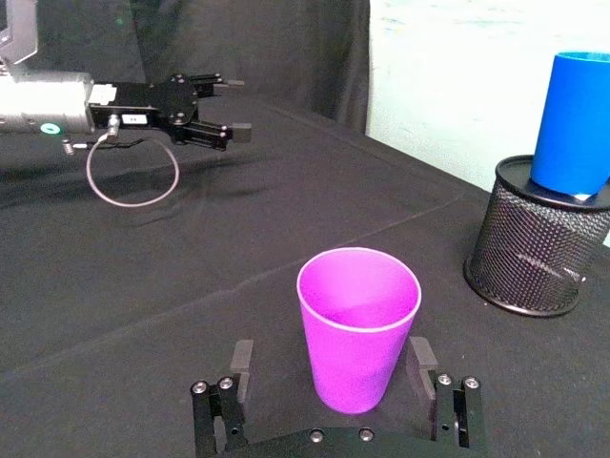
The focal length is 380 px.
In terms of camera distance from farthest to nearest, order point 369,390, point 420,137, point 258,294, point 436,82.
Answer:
point 420,137, point 436,82, point 258,294, point 369,390

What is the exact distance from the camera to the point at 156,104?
0.357 meters

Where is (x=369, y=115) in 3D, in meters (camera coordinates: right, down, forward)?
(0.175, -0.307, 1.011)

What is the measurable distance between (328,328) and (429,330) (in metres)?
0.131

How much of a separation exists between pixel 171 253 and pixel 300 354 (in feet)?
0.543

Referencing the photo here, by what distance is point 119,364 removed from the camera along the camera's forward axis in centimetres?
24.5

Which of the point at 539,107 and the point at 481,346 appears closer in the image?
the point at 481,346

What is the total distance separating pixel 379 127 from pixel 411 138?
119 mm

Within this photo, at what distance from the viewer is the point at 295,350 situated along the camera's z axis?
25.7 cm

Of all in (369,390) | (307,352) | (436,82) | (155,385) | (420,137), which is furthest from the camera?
(420,137)

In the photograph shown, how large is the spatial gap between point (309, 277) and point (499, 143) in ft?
2.141

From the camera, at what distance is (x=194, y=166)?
1.690 ft

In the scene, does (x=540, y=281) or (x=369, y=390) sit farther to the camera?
(x=540, y=281)

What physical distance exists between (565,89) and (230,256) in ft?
0.916

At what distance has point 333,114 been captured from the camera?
3.197ft

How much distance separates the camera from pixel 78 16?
25.02 inches

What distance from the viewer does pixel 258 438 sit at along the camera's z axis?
0.206 metres

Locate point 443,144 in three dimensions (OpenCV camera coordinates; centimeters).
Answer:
(30.9, -18.9, 83.1)

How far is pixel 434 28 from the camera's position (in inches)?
30.35

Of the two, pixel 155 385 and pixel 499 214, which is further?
pixel 499 214

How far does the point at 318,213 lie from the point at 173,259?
160 mm

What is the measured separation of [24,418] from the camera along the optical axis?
0.214 meters

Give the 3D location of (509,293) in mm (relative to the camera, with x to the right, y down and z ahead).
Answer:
(156, 48, 284)
